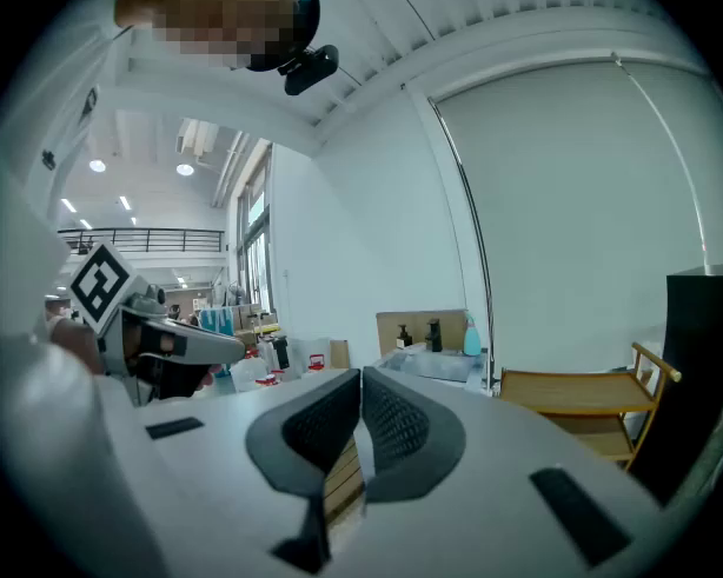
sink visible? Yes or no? yes
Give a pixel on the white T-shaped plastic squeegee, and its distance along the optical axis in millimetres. not in frame
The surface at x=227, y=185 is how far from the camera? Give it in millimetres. 3871
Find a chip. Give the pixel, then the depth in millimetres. not in view
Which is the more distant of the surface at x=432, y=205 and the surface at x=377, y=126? surface at x=377, y=126
